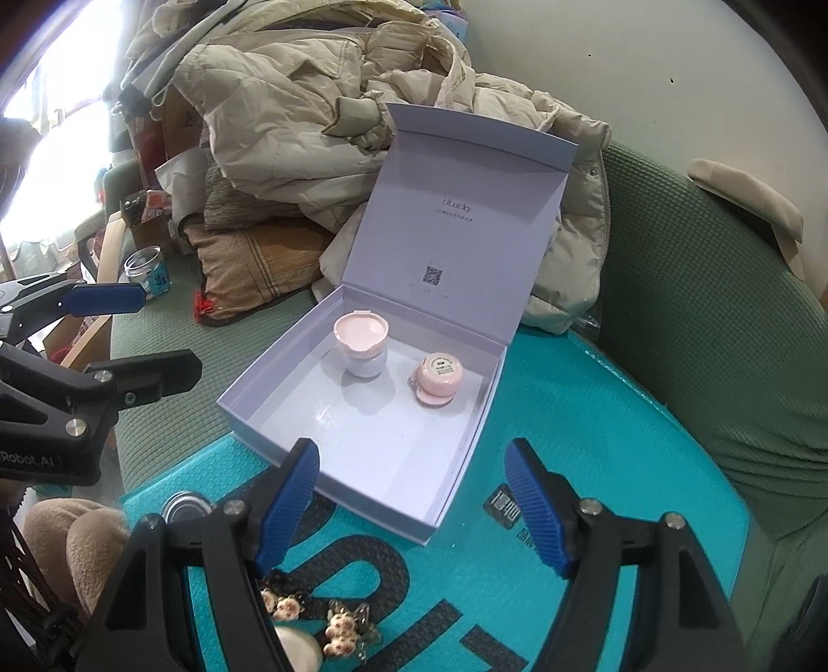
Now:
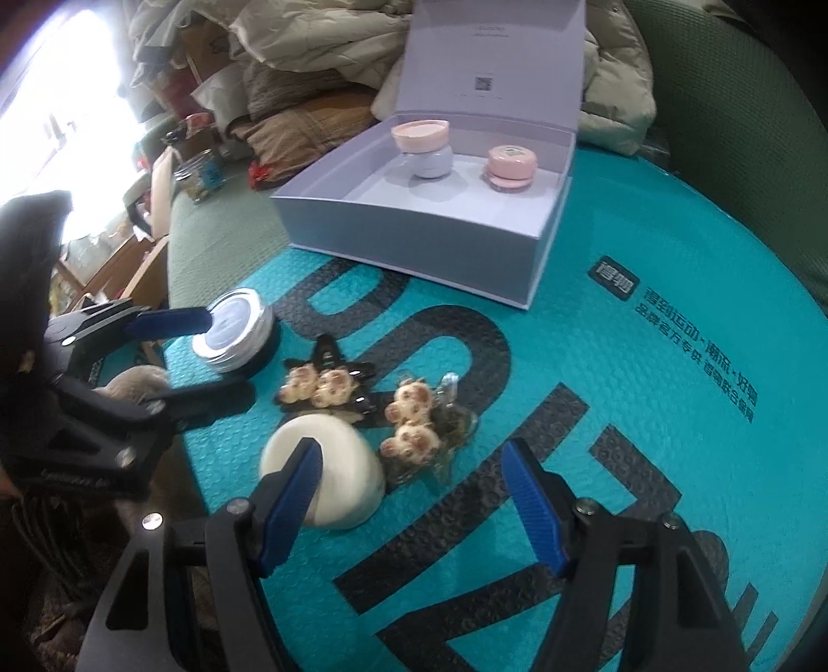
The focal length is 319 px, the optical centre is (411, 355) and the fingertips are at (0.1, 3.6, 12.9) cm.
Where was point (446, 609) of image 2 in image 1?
out of view
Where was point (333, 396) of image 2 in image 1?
[288, 617]
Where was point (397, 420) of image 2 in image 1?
[332, 637]
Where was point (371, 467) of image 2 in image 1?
[318, 659]
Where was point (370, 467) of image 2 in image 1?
[317, 659]
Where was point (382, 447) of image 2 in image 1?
[325, 650]
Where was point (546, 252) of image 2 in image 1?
[453, 492]
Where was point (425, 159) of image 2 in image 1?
[360, 364]
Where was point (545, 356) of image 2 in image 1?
[434, 579]
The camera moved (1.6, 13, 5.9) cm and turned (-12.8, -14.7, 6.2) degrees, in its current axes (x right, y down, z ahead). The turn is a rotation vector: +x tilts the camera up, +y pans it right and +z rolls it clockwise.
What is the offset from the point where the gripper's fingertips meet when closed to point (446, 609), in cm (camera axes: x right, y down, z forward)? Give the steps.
In image 1: out of view, so can't triangulate
Depth ≈ 11.9 cm
Right of the camera ≈ 1.7 cm
Down from the camera ≈ 12.4 cm
From the fingertips = (right, down, depth) - fingertips = (1.7, 12.4, 11.9) - (0.1, 3.6, 12.9) = (1.6, 8.8, -1.0) cm
Between the fingers? no
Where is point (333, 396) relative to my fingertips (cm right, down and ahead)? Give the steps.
In image 1: (288, 617)
Lens distortion: too large to triangulate
Depth ≈ 14.8 cm
Right of the camera = (x - centre x) × depth / focal length = (333 - 411) × 14.8 / 319 = -3.6 cm
Down from the camera = (y - centre y) × depth / focal length = (396 - 355) × 14.8 / 319 = 1.9 cm
From the fingertips = (right, down, depth) - fingertips = (-3.6, 1.9, 14.8) - (0.1, 3.6, 12.9) = (-3.7, -1.7, 1.9) cm
Between the fingers? no
